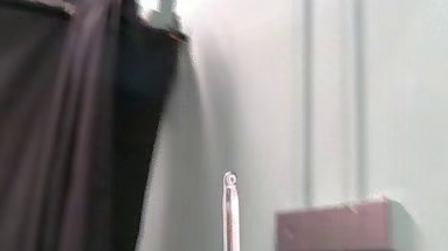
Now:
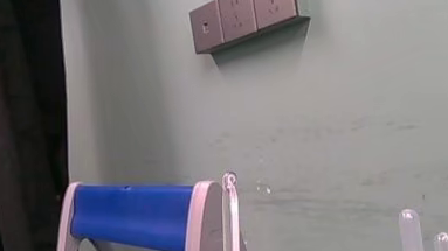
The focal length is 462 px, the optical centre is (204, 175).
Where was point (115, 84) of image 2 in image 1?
out of view
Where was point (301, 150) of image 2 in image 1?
out of view
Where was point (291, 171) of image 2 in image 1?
out of view
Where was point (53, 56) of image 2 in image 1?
[133, 215]
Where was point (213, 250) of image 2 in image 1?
out of view
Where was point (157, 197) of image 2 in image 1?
out of view
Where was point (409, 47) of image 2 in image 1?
out of view
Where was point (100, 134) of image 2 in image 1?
out of view
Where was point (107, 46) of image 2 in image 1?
[186, 216]
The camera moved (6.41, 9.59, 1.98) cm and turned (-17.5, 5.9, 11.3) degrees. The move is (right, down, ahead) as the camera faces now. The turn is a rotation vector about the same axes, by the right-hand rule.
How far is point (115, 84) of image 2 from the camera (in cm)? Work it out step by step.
Same point in image 1: out of view, so can't triangulate
Estimated depth ≈ 126.7 cm
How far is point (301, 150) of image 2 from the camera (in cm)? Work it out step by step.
Same point in image 1: out of view, so can't triangulate
Estimated depth ≈ 82.0 cm
